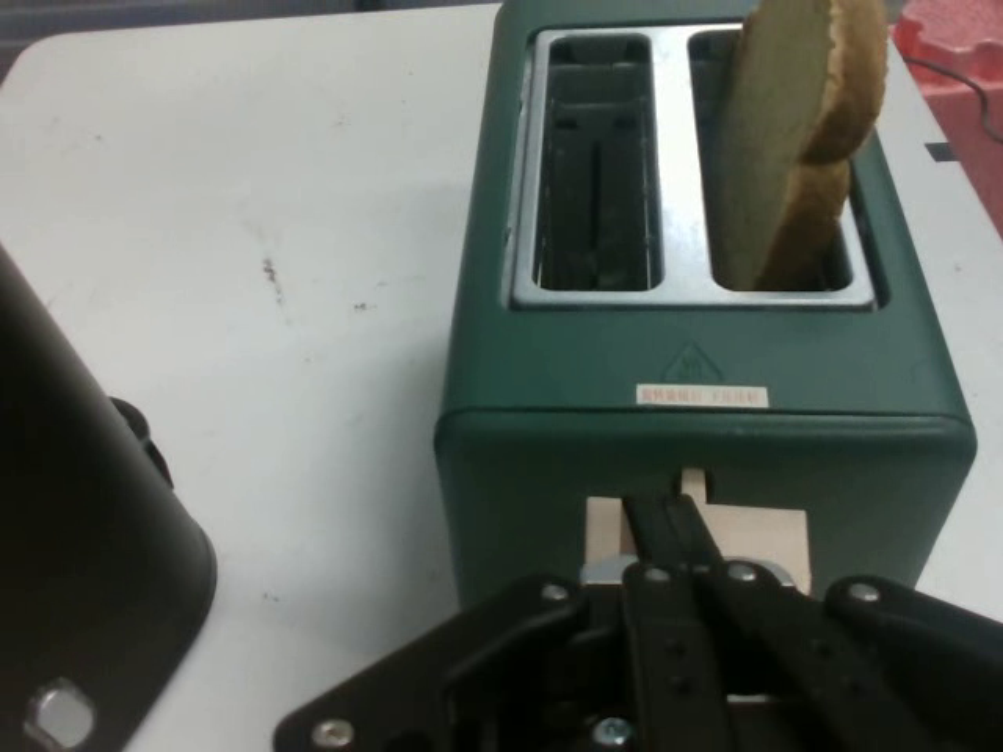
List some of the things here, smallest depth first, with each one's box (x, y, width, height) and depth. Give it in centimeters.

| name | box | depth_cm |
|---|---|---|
| green toaster | [436, 0, 540, 605] | 23.5 |
| bread slice | [708, 0, 179, 290] | 25.5 |

